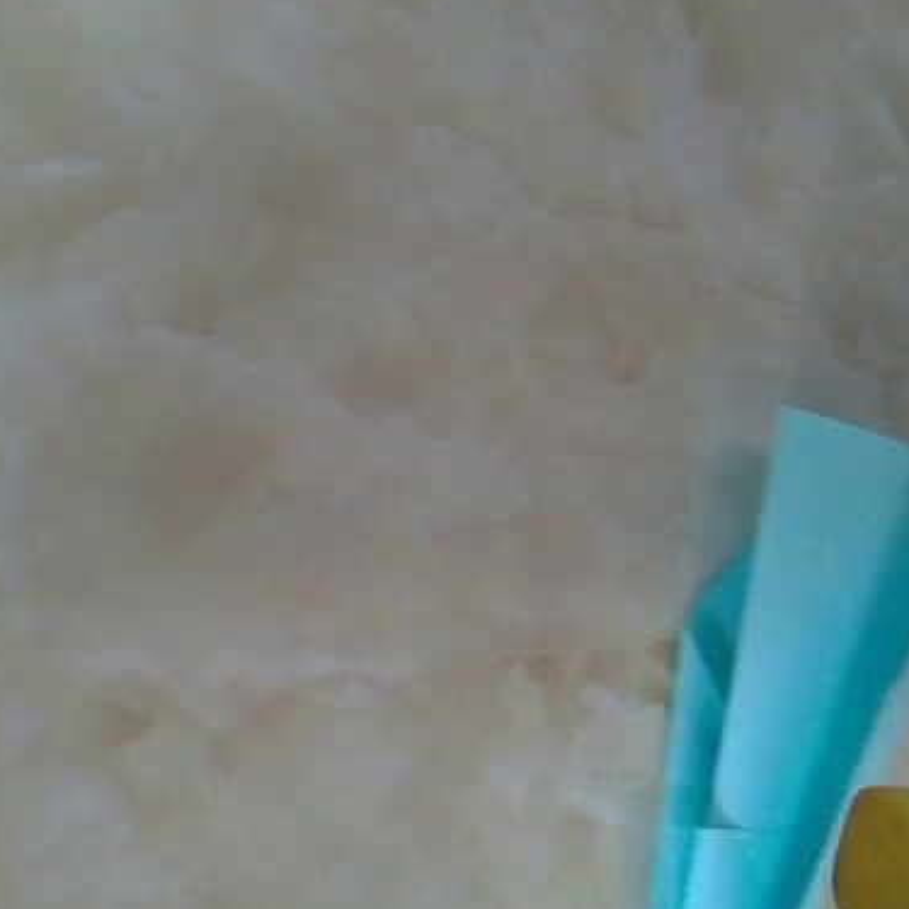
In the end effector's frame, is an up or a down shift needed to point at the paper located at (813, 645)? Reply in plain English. Move the gripper down.
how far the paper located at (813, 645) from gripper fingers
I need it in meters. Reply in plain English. About 0.183 metres straight-line.
